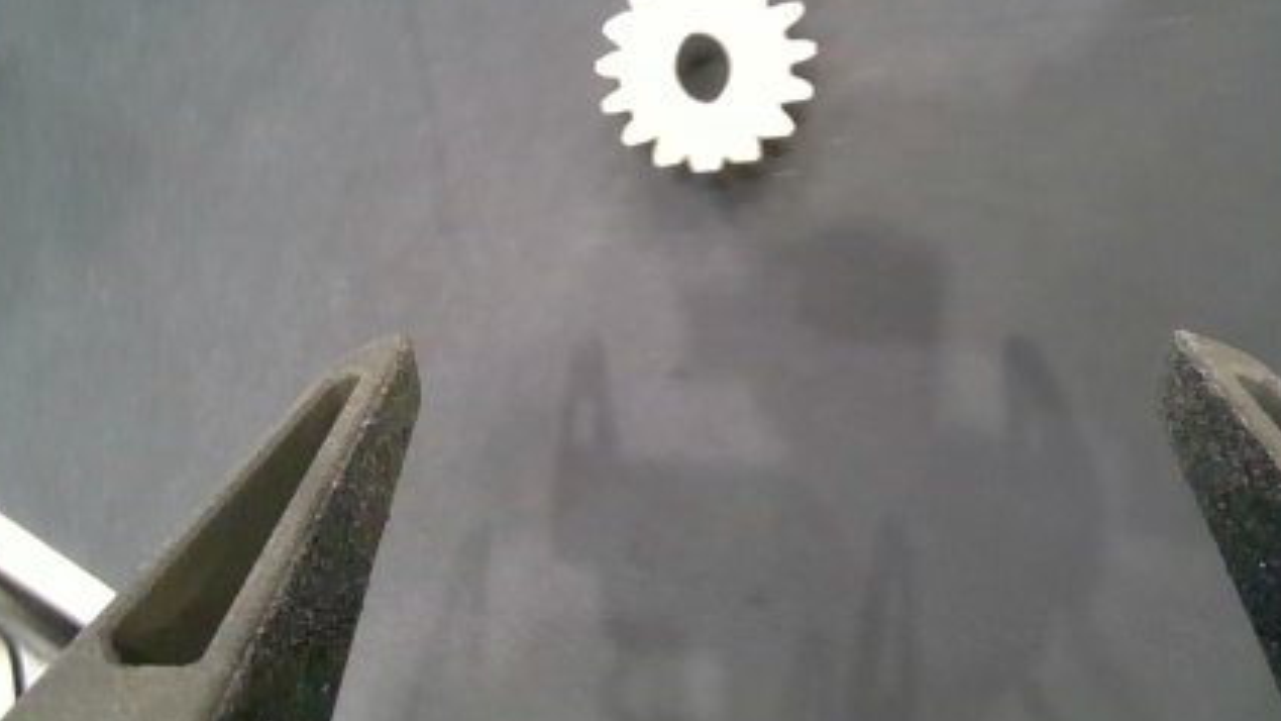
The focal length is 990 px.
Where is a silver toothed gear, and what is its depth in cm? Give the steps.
Position in the image: (695, 4)
Opposite edges: (598, 65), (794, 65)
Span in the image = 794 - 598 = 196 px
Real span ≈ 4.3 cm
Distance from the camera = focal length · real span / span in the image = 990 · 4.3 / 196 = 21.7 cm
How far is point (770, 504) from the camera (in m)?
0.240
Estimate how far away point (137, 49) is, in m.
0.243
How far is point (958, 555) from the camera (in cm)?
23.6
